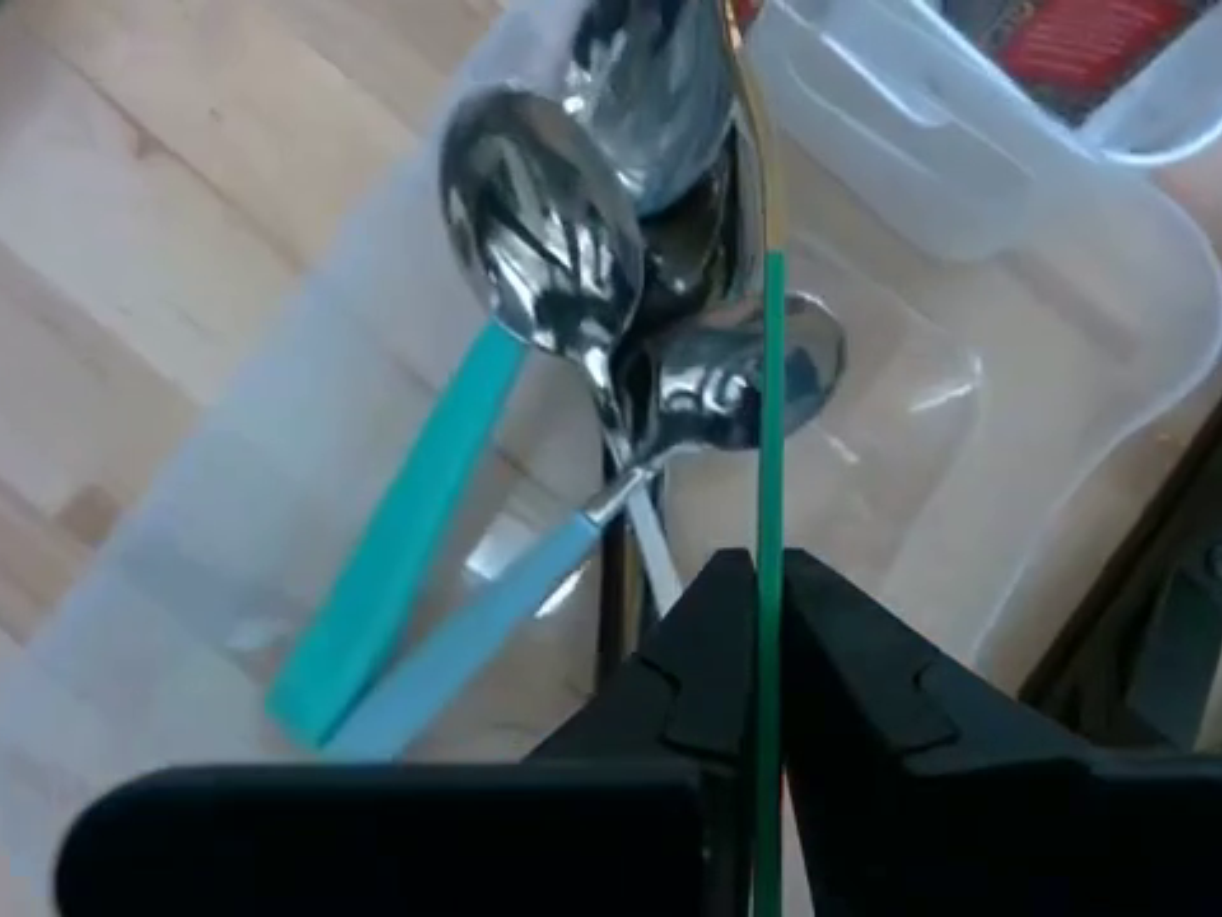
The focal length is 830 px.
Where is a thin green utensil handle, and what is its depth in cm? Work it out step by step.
Pixel: (337, 658)
Endpoints: (371, 518), (433, 554)
Size in pixels = sqrt((433 - 371)^2 + (554 - 518)^2) = 72 px
Physical size ≈ 1.7 cm
Depth = focal length * physical size / size in pixels = 830 * 1.7 / 72 = 19.6 cm
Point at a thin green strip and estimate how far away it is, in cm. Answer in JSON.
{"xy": [772, 607], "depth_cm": 8.9}
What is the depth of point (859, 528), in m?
0.221
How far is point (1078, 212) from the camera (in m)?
0.235
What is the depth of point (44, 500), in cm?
20.4
